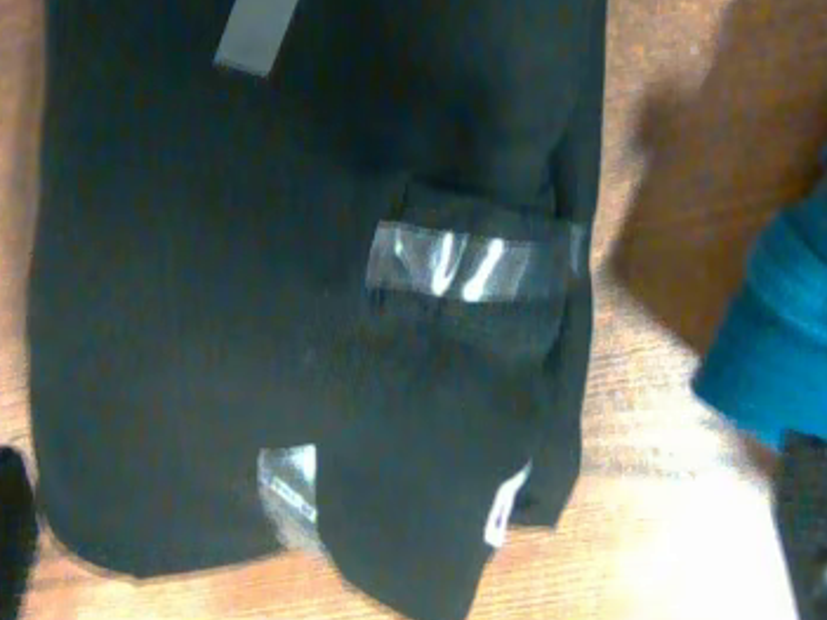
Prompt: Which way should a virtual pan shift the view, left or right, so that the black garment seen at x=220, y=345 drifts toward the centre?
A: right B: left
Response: B: left

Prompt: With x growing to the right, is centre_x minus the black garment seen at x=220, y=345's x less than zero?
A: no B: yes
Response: A: no

